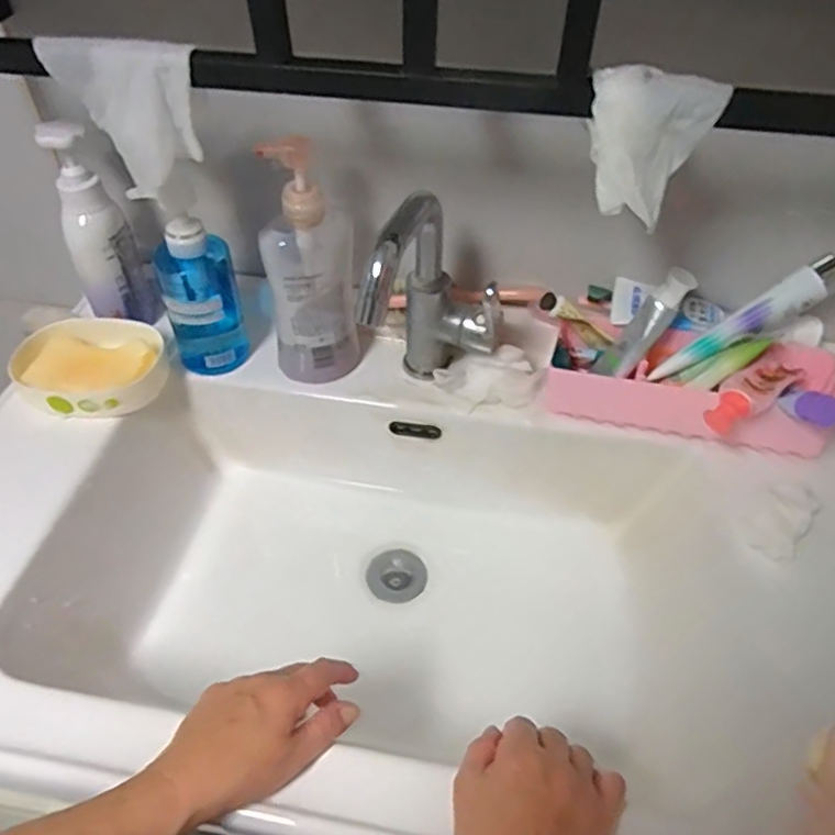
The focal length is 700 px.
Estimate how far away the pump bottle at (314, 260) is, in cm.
64.6
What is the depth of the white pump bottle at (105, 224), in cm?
68.1
